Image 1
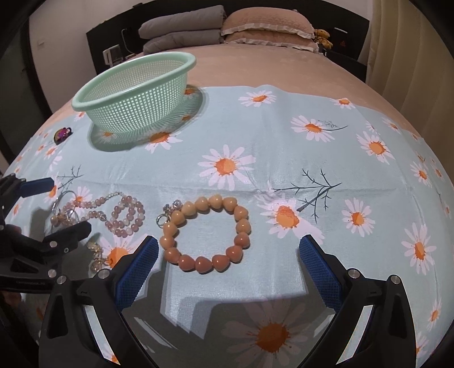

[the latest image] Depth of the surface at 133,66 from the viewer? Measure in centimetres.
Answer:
24.9 centimeters.
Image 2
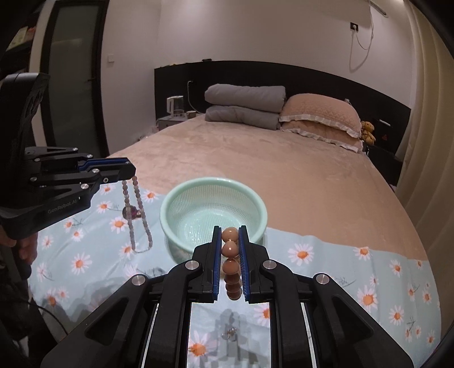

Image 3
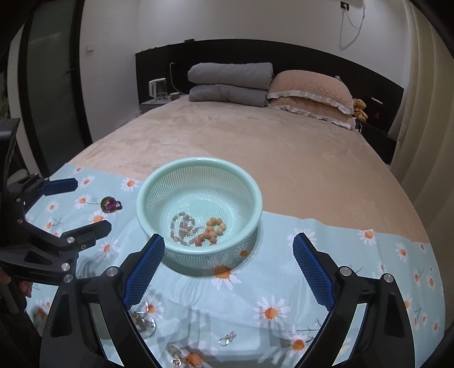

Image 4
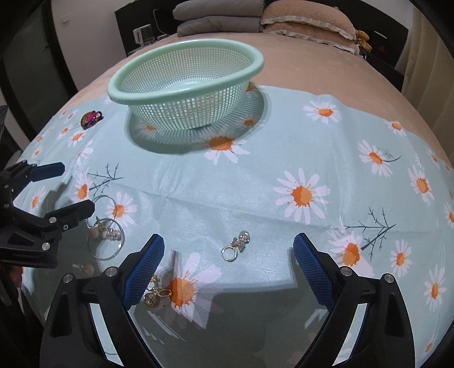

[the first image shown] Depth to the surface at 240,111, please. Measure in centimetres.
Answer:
22.5 centimeters.
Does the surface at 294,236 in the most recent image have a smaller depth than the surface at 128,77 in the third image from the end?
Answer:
Yes.
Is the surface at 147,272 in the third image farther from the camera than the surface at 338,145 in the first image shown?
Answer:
No.
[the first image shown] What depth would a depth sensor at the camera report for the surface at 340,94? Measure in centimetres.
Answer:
29.4 centimeters.
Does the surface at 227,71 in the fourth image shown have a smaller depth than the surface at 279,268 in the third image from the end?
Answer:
No.
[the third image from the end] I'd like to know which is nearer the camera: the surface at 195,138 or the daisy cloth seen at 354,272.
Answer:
The daisy cloth seen at 354,272.
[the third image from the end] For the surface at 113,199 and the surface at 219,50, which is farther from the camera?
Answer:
The surface at 219,50.
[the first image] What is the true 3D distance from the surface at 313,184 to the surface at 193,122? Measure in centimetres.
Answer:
16.9 centimeters.
